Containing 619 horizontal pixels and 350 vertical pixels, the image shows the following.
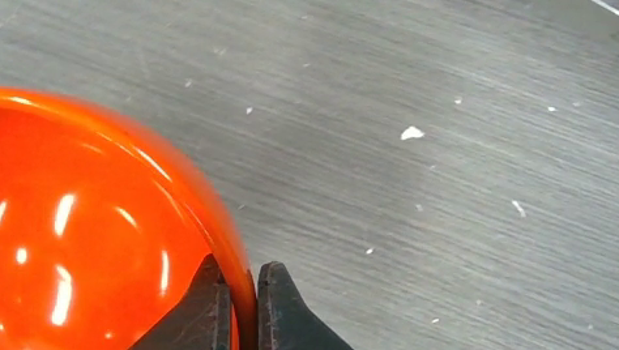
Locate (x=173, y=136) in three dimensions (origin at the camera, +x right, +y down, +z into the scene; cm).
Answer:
(-7.1, -2.0, 29.2)

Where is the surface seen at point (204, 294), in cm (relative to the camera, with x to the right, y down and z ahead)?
(-2.1, 2.4, 11.2)

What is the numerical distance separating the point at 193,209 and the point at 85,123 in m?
0.027

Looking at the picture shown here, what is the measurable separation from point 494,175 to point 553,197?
3.1 centimetres

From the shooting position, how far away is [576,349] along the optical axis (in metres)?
0.292

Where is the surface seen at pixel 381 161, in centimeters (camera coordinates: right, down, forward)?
(3.6, -0.7, 29.0)

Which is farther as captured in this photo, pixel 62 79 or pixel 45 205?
pixel 62 79

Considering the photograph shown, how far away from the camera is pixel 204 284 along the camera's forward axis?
118 millimetres

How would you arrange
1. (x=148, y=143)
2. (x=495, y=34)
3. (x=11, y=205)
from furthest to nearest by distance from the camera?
(x=495, y=34)
(x=11, y=205)
(x=148, y=143)

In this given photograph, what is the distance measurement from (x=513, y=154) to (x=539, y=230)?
40 millimetres

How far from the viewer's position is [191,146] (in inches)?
11.48

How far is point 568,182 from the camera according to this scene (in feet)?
0.949

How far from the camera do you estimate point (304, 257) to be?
0.961ft

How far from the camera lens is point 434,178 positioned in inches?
11.42

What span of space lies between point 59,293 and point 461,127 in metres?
0.207

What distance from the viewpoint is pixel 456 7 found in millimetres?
287

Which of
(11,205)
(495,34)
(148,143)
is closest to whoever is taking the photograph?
(148,143)

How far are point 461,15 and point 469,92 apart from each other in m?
0.037

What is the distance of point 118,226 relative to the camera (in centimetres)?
15.1

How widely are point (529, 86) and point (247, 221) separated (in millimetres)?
155

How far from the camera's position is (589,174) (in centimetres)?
28.9

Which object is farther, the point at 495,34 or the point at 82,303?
the point at 495,34

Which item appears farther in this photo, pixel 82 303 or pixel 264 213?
pixel 264 213
